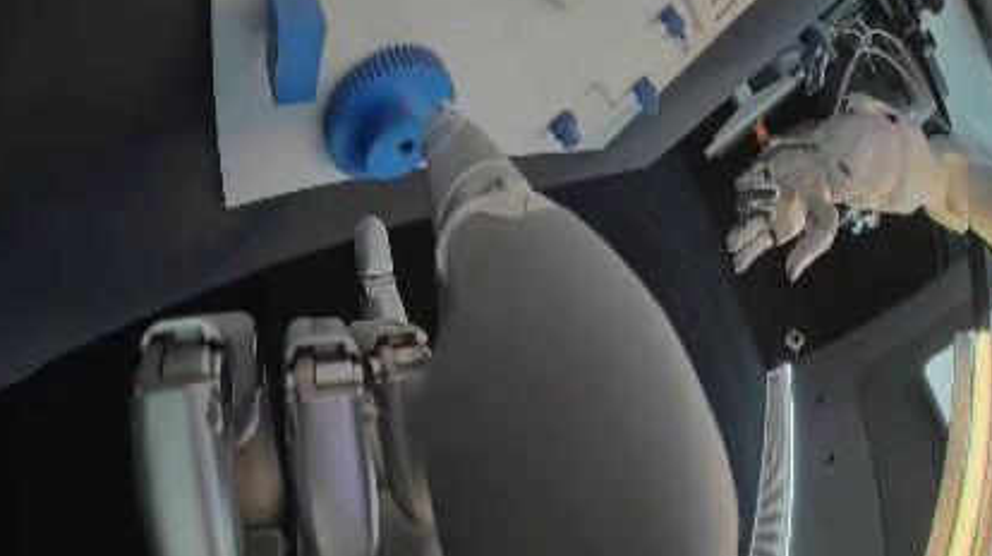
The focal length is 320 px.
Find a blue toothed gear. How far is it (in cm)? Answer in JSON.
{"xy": [379, 113], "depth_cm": 11.8}
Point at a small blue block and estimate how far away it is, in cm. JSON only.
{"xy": [295, 22], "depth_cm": 6.0}
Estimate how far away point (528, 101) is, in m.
0.201
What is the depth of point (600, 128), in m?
0.304
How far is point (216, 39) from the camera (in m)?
0.070
